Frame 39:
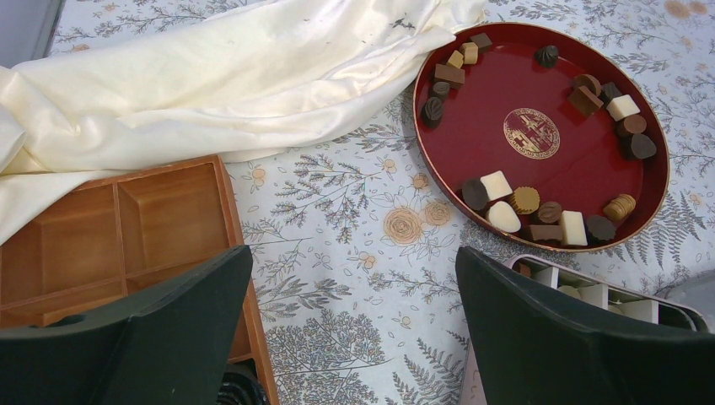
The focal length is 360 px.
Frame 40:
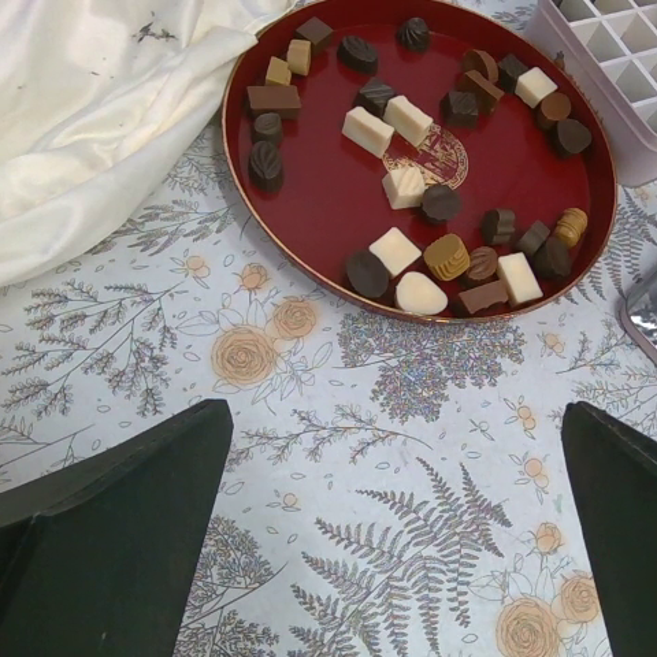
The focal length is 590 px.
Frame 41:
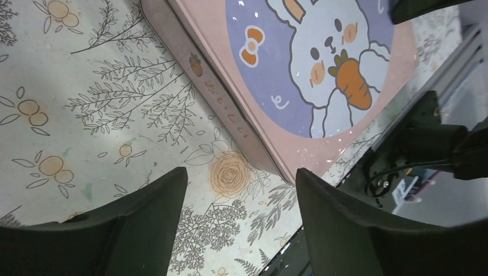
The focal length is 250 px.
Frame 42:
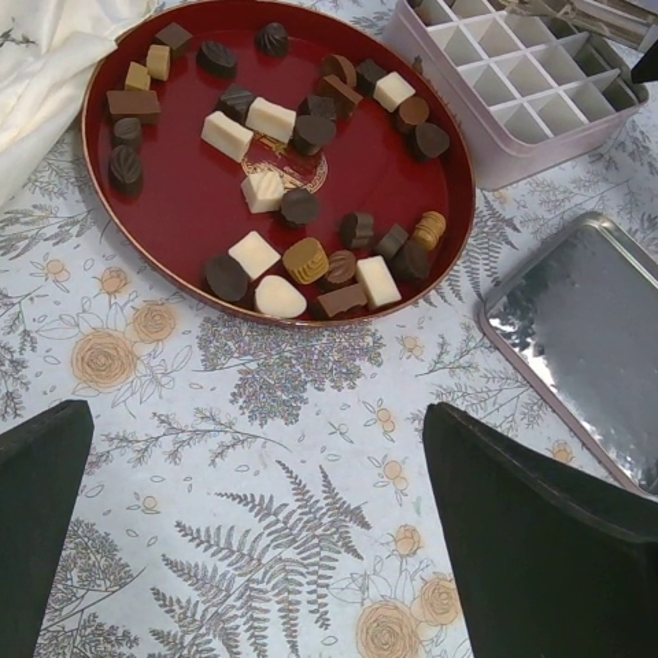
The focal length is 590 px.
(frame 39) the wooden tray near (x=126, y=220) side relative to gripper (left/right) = left
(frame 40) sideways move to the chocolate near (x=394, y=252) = 0.5 centimetres to the left
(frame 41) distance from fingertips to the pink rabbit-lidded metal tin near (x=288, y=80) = 7.1 centimetres
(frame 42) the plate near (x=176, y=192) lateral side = left
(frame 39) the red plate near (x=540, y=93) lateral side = right
